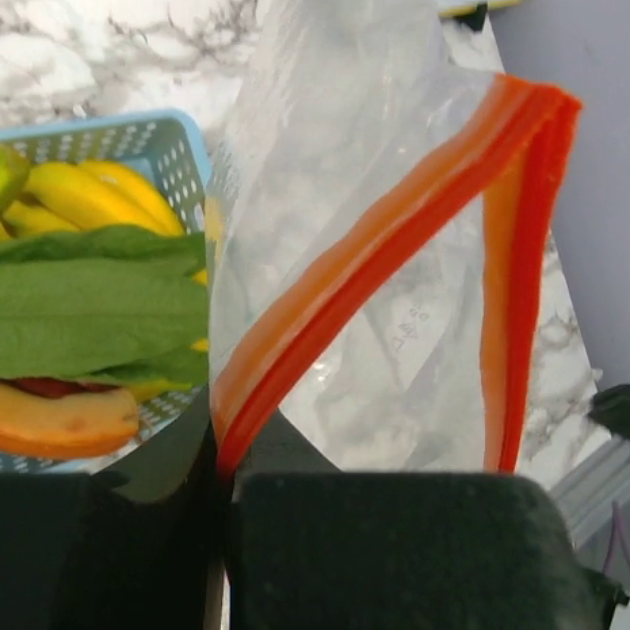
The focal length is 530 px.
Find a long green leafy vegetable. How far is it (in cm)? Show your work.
Pixel: (102, 305)
Edges: (16, 241), (16, 377)
Size in the image = 377 − 241 = 136 px
True size ≈ 7.6 cm
Distance = focal length × true size ÷ size in the image = 530 × 7.6 ÷ 136 = 29.6 cm
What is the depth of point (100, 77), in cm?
43.1
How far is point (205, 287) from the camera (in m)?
0.319
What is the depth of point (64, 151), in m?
0.365
